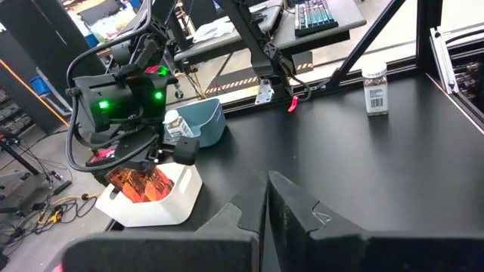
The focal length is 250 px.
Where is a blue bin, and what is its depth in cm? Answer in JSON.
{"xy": [202, 113], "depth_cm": 75.9}
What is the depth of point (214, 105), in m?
0.730
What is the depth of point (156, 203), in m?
0.449
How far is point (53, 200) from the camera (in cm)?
264.8
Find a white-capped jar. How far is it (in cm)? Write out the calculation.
Pixel: (373, 70)
Opposite edges: (373, 62), (377, 114)
Apparent size = √((377 − 373)² + (114 − 62)²) = 52 px
Real size ≈ 11.2 cm
Depth = focal length × real size ÷ apparent size = 250 × 11.2 ÷ 52 = 53.8 cm
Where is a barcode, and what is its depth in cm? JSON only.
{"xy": [376, 102], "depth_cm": 52.0}
